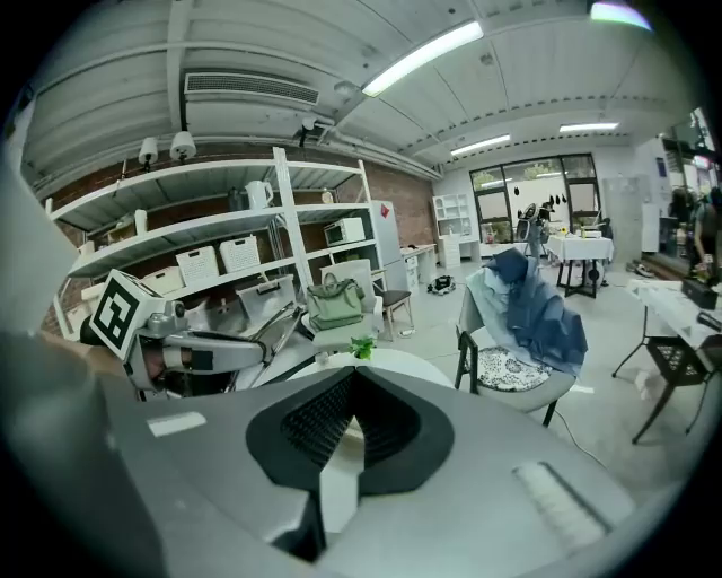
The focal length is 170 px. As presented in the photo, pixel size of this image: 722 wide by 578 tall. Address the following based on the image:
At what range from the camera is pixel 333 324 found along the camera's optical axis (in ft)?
4.03

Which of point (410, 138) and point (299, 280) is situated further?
point (410, 138)

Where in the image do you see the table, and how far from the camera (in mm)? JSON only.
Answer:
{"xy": [395, 365], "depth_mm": 456}

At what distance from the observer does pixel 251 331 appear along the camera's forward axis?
111.2cm

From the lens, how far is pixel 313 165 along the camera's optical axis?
1403 millimetres

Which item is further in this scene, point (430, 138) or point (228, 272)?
point (430, 138)

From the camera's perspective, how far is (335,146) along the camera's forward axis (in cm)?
202.9

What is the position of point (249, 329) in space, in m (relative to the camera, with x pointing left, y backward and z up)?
(0.803, -1.115, -0.330)

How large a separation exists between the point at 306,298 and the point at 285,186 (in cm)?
95.2

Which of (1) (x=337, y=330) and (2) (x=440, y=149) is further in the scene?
(2) (x=440, y=149)

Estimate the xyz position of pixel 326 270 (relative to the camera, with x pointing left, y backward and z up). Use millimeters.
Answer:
(283, -1484, 124)

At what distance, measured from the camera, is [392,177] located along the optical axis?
314.9cm

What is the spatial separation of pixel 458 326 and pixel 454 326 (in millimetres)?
1189

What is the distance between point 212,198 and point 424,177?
4.55 meters

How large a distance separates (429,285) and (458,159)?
3734 mm

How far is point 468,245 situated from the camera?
402.3 centimetres

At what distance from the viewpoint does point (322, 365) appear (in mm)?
392

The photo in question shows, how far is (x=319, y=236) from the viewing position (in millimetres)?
2097
